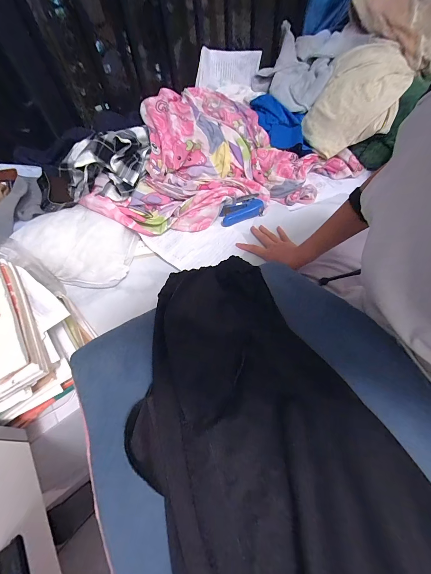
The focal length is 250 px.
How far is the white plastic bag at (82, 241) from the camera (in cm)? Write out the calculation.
Edges: (18, 229), (124, 278)
Real size ~ 27.7 cm
Size in the image = sqrt((124 - 18)**2 + (278 - 229)**2) = 117 px
Depth = focal length * real size / size in the image = 250 * 27.7 / 117 = 59.2 cm
